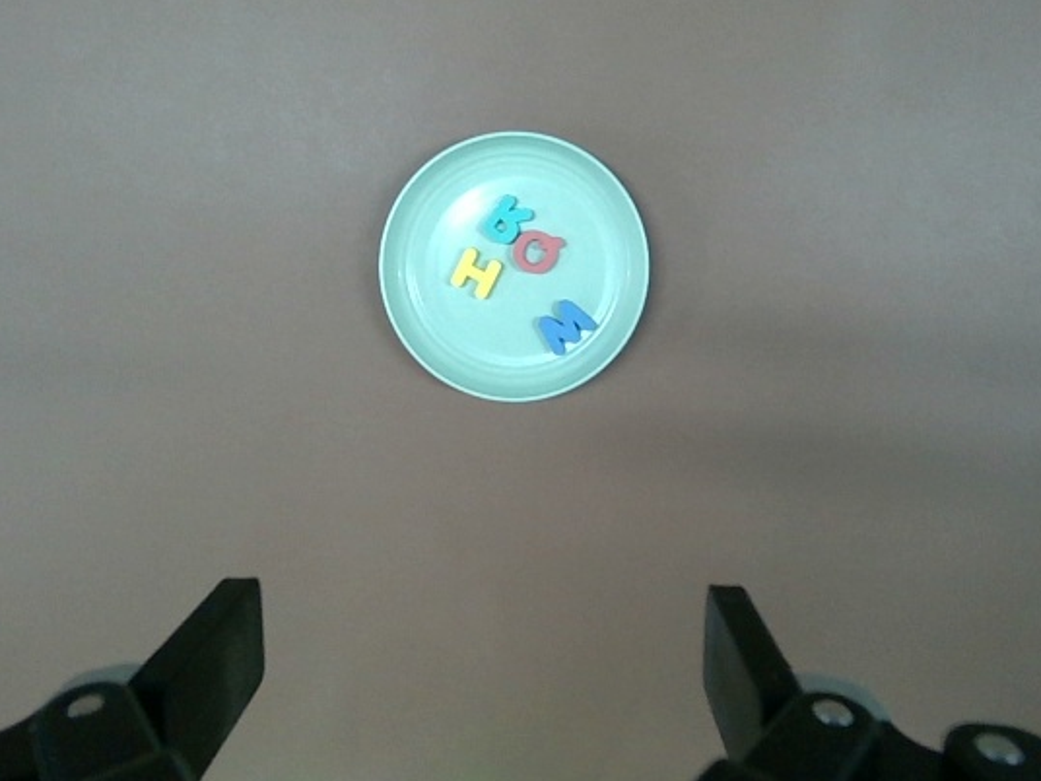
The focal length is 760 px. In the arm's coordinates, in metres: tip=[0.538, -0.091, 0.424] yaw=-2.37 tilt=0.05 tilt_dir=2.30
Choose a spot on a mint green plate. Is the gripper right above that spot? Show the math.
Mint green plate: at (490, 344)
Spot straight below the gripper: (520, 343)
Gap right in the image: about -0.023 m
Gap up in the image: about 0.000 m
Image right, in the arm's axes = (cos(yaw), sin(yaw)) = (cos(-2.37), sin(-2.37)) = (-0.717, -0.697)
Image up, in the arm's axes = (-sin(yaw), cos(yaw)) = (0.697, -0.717)
Move = gap right * image right + gap up * image up = -0.023 * (-0.717, -0.697) + 0.000 * (0.697, -0.717) = (0.016, 0.016) m
Goal = tip + move = (0.538, -0.091) + (0.016, 0.016) = (0.554, -0.075) m
Length of the move = sqrt(0.016^2 + 0.016^2) = 0.023 m
Lined up (within 0.02 m)? 0.023 >= 0.02, so no
